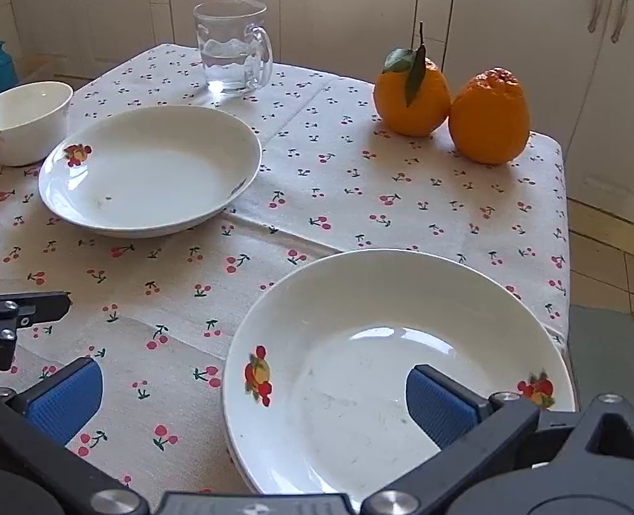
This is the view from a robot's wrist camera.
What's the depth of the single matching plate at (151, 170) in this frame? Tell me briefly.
From the lens, the single matching plate at (151, 170) is about 39.1 centimeters away.
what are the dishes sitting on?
they're on a table covered with a white cloth that has a little red cherry print.
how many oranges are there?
there are two oranges.
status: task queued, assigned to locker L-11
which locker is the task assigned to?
it's assigned to locker L-11.
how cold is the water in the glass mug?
i can't tell the water's temperature from a photo.
